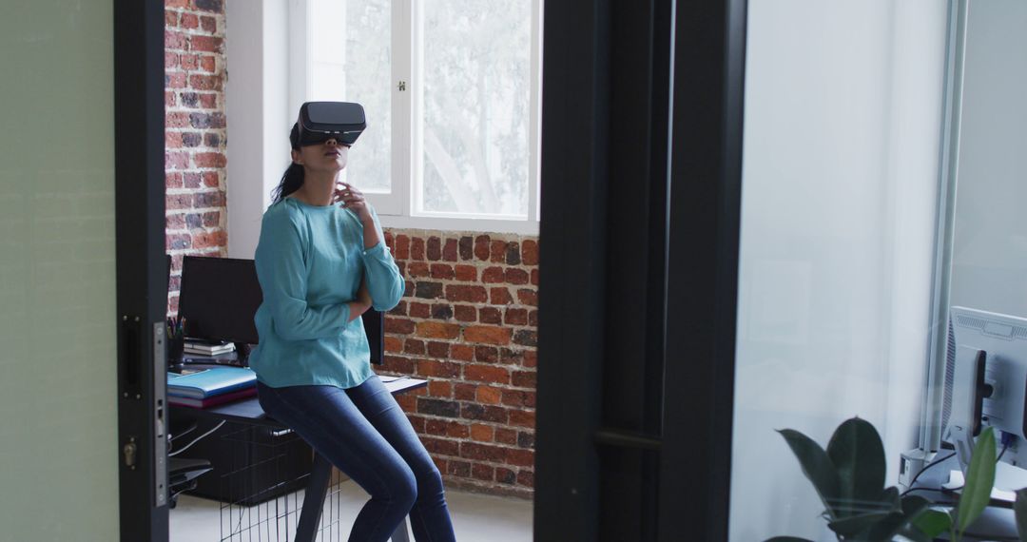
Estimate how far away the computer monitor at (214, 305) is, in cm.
345.3
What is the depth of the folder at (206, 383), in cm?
311.5
